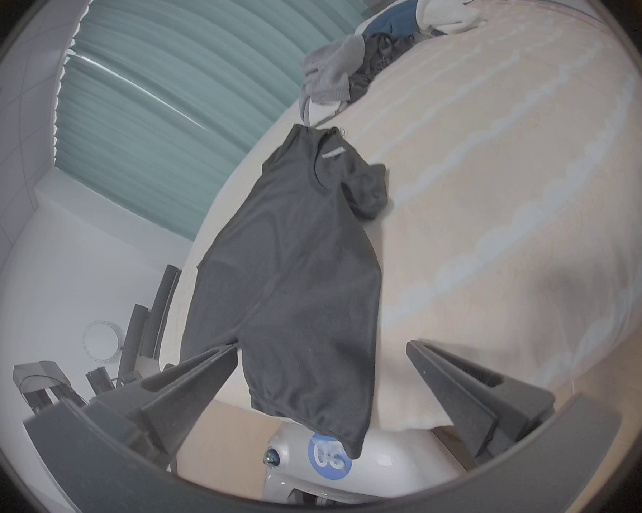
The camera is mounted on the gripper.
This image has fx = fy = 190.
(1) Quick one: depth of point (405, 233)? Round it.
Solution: 13 centimetres
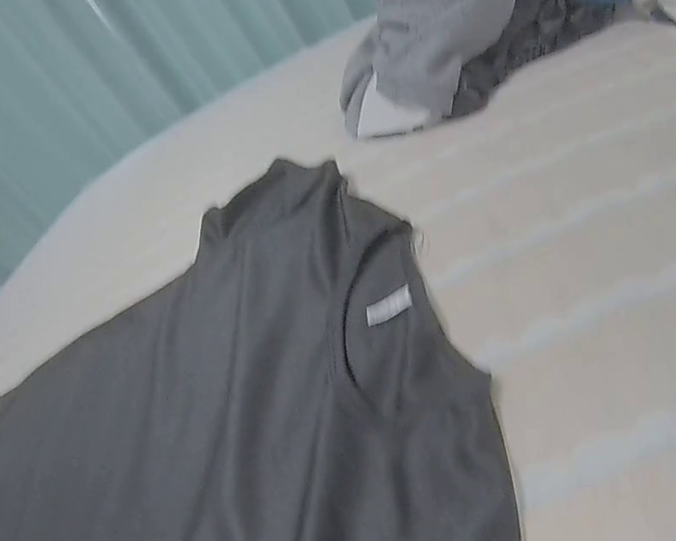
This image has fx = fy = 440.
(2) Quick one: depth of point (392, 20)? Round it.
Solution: 48 centimetres
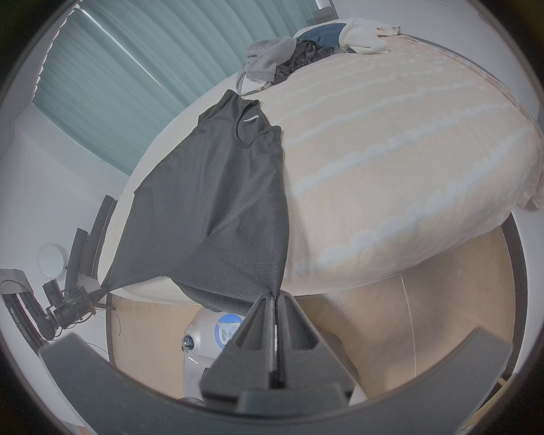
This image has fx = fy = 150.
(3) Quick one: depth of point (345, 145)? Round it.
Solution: 15 centimetres
